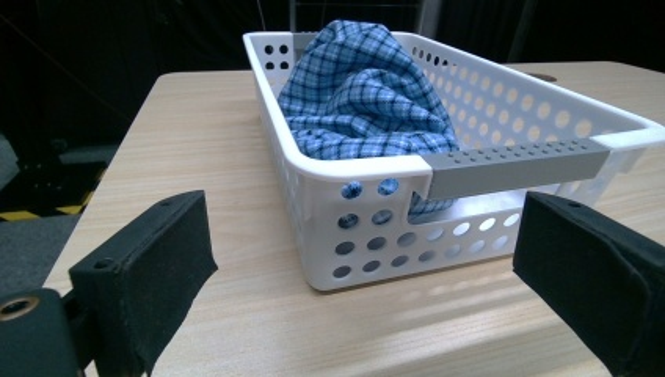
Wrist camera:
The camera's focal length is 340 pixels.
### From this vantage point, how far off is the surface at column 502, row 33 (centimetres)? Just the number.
258.0

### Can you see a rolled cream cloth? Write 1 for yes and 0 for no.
0

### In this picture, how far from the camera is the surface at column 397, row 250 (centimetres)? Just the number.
15.3

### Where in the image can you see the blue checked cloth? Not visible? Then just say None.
column 364, row 102

